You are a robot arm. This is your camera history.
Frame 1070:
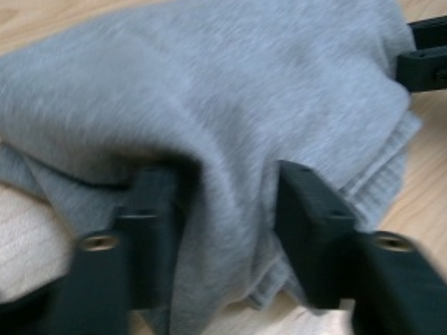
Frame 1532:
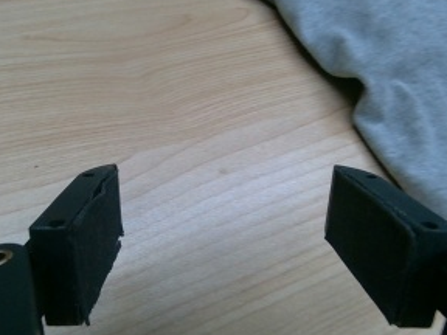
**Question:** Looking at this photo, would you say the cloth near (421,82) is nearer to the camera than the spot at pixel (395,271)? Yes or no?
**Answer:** No.

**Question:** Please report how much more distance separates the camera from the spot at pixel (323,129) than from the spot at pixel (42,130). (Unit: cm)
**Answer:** 3 cm.

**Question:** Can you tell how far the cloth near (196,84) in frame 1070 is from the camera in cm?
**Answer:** 13 cm.

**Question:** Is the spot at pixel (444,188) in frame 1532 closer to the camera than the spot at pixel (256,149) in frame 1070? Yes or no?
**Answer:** No.

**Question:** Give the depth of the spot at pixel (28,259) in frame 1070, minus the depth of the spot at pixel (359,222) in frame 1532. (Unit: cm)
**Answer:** 3 cm.

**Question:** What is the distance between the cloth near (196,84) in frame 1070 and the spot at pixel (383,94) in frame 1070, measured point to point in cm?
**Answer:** 11 cm.

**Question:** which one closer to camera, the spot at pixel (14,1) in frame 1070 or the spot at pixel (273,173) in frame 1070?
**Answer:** The spot at pixel (273,173) in frame 1070.

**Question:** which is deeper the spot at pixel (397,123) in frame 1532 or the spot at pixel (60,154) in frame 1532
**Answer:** The spot at pixel (397,123) in frame 1532.

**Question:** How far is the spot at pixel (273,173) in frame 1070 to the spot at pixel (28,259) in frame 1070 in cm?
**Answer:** 9 cm.

